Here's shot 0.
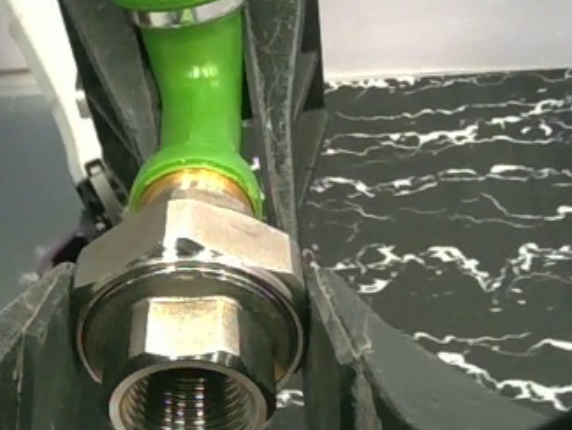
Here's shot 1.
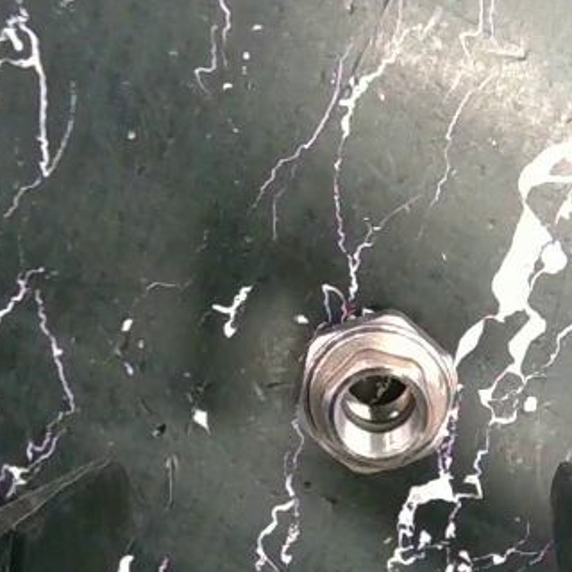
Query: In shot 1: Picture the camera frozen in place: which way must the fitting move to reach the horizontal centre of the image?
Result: left
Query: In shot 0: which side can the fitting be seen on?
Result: left
